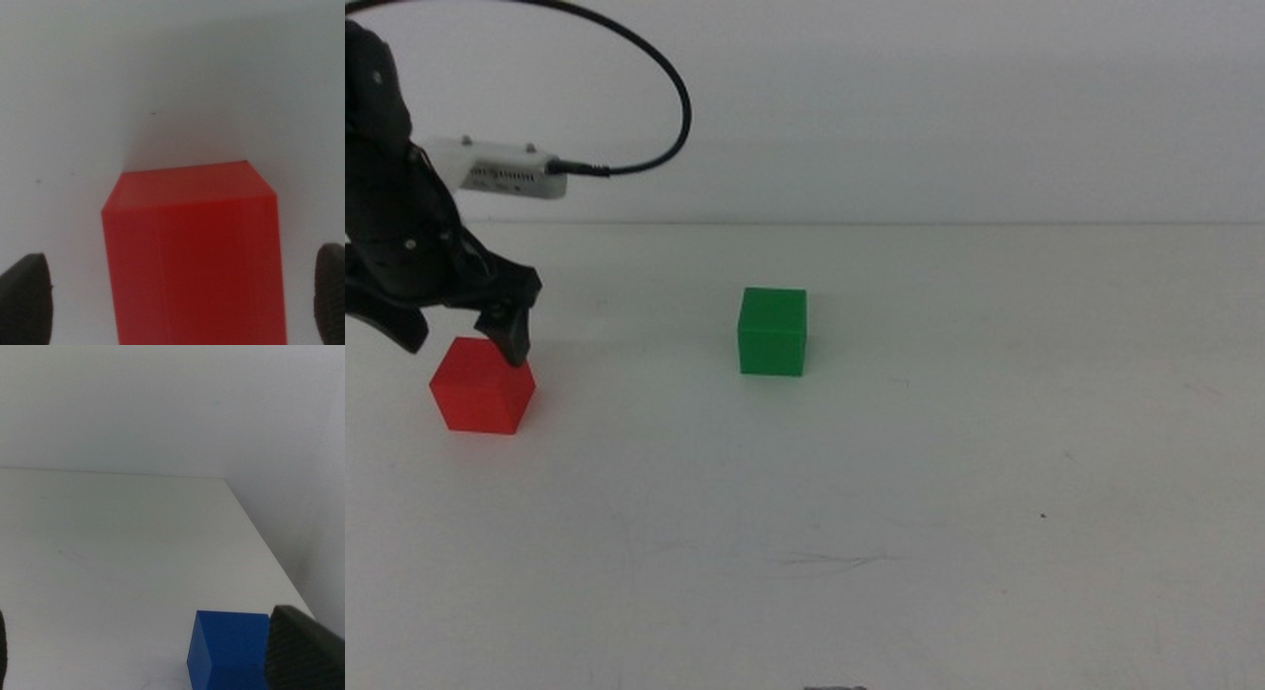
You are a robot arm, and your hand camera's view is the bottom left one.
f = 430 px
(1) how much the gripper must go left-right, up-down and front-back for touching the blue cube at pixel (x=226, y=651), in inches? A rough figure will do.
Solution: 2 inches to the right, 4 inches down and 5 inches forward
